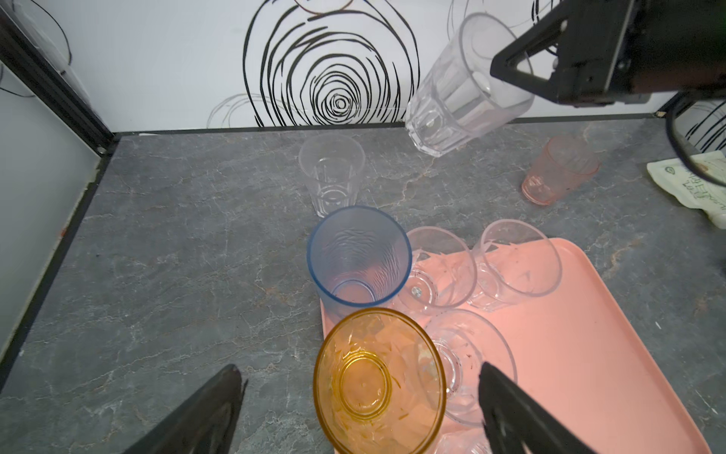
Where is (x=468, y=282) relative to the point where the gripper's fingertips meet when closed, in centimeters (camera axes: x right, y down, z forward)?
(10.9, -0.2, 16.3)

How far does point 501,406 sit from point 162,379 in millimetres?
336

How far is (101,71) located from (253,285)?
41.7 cm

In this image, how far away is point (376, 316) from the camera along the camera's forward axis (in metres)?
0.183

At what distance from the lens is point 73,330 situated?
0.290m

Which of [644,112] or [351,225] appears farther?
[644,112]

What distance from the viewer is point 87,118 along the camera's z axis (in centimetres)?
42.9

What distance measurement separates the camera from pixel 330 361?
175 mm

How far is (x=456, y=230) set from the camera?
390 mm

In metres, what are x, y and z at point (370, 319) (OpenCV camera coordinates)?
(0.007, 0.060, 0.185)

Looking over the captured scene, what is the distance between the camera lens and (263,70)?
17.13 inches

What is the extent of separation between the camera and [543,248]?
281mm

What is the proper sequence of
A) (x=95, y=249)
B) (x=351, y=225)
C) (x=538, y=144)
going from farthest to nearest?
(x=538, y=144), (x=95, y=249), (x=351, y=225)

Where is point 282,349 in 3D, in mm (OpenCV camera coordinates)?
(-91, 129, 294)

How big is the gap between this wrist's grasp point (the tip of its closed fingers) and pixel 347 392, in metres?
0.210

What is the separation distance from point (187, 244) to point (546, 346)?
0.482 metres

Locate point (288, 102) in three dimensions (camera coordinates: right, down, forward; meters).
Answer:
(-0.137, -0.226, 0.481)

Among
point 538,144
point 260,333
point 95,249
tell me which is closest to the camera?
point 260,333

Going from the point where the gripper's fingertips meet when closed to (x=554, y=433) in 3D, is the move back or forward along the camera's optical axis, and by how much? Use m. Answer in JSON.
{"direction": "back", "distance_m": 0.032}

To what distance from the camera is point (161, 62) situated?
1.332 ft

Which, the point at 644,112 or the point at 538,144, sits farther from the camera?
the point at 644,112

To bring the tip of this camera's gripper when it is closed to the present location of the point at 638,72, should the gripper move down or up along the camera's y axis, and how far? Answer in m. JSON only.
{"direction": "up", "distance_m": 0.142}

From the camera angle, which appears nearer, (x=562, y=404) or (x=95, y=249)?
(x=562, y=404)

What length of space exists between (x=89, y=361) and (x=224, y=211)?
21.1 cm

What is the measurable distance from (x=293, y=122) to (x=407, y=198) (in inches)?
10.95

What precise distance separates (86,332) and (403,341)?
1.180 ft

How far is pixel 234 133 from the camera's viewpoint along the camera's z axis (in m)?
0.462
